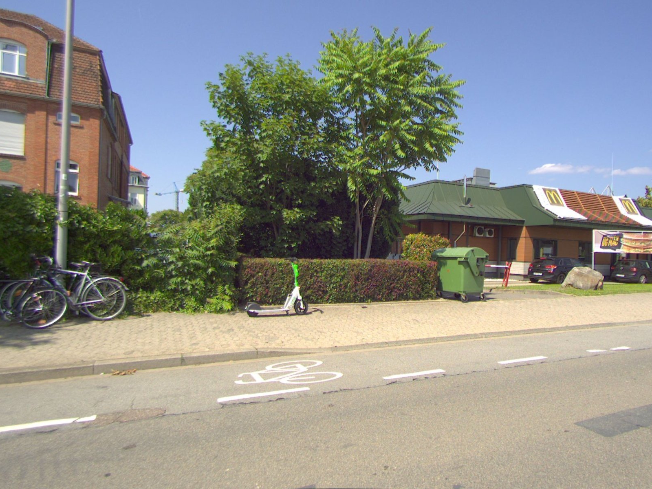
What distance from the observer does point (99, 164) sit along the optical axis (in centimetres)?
2748

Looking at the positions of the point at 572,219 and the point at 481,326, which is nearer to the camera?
the point at 481,326

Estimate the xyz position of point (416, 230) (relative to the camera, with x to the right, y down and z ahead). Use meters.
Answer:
(4.90, -0.74, 21.46)

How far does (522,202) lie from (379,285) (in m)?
16.4

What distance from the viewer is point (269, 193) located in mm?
10471

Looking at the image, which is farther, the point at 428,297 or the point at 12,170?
the point at 12,170

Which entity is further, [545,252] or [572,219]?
[545,252]

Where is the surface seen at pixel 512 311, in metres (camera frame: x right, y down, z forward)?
(4.44, 1.53, 9.39)

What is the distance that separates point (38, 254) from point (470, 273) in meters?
9.60

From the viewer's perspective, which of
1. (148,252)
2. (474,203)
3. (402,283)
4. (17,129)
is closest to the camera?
(148,252)

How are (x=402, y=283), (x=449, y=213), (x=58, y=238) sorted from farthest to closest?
(x=449, y=213) → (x=402, y=283) → (x=58, y=238)

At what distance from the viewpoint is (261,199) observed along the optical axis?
10503 mm

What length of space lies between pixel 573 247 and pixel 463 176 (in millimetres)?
7988

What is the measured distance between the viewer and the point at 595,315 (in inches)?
370

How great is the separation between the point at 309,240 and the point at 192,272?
400 cm

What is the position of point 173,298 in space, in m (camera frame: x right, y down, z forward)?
(-3.05, 1.03, 8.17)

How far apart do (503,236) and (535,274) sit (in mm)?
3393

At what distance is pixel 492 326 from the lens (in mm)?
7883

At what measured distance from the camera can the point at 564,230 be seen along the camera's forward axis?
945 inches

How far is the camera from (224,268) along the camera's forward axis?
8.63 metres

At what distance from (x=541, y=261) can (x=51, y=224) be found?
21197 mm

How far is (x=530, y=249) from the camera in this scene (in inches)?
926

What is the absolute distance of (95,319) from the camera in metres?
7.11
